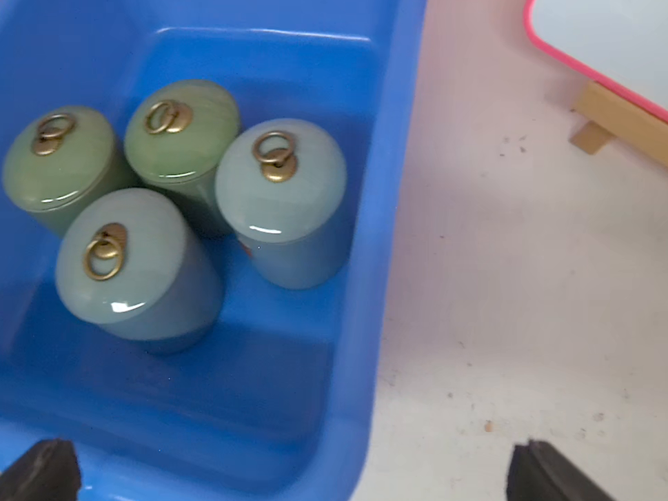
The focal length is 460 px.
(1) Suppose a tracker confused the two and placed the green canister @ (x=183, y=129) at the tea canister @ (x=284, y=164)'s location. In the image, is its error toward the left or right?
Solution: right
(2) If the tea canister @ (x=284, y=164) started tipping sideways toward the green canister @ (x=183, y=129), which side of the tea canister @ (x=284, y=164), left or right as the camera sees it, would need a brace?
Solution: left
